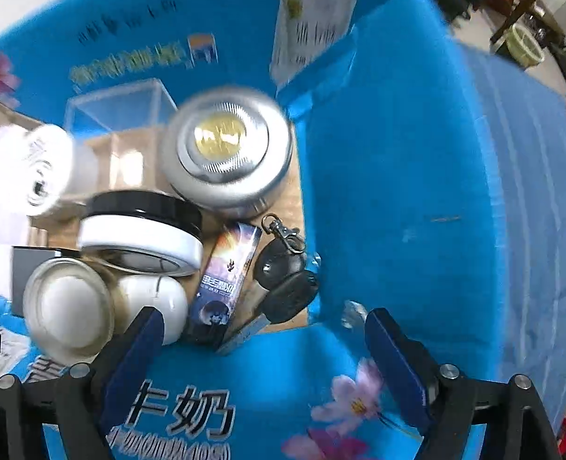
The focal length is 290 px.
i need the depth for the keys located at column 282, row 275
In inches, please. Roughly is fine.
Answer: 6 inches
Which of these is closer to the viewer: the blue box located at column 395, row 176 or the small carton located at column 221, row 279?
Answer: The blue box
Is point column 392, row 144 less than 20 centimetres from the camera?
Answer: Yes
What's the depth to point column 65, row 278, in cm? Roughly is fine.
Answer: 12 centimetres
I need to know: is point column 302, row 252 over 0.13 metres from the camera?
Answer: Yes
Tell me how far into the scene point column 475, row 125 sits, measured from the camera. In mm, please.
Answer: 80 millimetres
